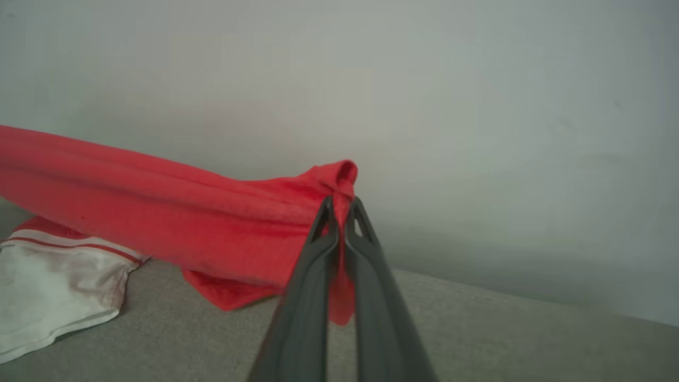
<question>What's the distance from my viewpoint to the spot at (214,368)? No need to be exact.</question>
<answer>Around 7 inches</answer>
<question>The spot at (209,83) is how far from the camera? No need to be exact.</question>
<answer>Around 10 inches</answer>
<question>Say whether the spot at (210,111) is located less than 5 inches from the camera that shot this.</question>
<answer>No</answer>
<question>Please tell me whether the spot at (571,231) or the spot at (164,341) is farther from the camera.</question>
<answer>The spot at (571,231)</answer>
<question>How far is the spot at (210,111) located from the spot at (571,231)? No need to be exact.</question>
<answer>Around 17 inches</answer>
